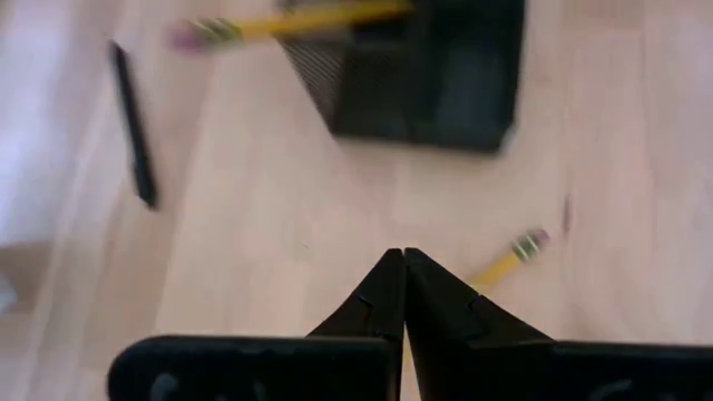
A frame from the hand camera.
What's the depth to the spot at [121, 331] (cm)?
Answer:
about 22.7 centimetres
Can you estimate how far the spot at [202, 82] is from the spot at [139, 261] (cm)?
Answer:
about 13.0 centimetres
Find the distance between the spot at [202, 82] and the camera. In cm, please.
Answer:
about 25.6 centimetres
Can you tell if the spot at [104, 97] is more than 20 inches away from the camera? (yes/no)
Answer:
no
